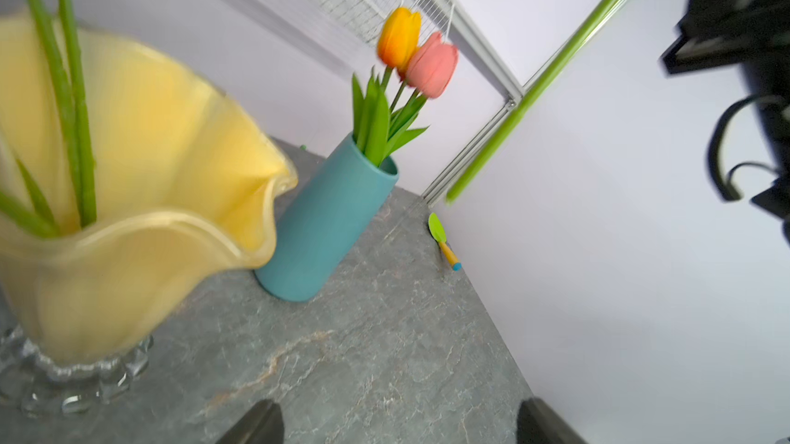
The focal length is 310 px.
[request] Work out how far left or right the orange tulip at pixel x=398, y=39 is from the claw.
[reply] Right: 3 mm
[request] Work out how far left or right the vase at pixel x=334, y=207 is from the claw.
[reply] Left: 66 mm
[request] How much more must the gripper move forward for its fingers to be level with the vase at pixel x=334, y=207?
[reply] 255 mm
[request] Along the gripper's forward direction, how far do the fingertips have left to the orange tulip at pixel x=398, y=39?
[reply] 242 mm
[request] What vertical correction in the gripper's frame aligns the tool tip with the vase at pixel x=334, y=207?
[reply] Down: 36 mm
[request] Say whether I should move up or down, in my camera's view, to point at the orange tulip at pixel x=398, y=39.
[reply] Up
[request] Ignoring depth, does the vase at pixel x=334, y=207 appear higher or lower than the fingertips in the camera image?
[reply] Higher
